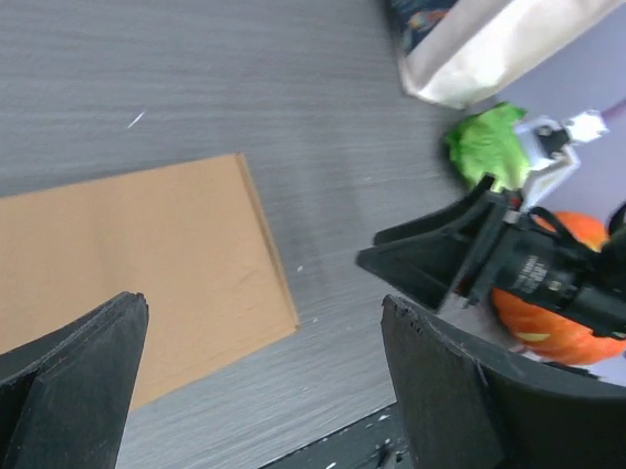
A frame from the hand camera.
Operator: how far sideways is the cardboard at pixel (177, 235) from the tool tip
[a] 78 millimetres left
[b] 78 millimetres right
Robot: a
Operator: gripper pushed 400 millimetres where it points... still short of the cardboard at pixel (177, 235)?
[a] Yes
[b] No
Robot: b
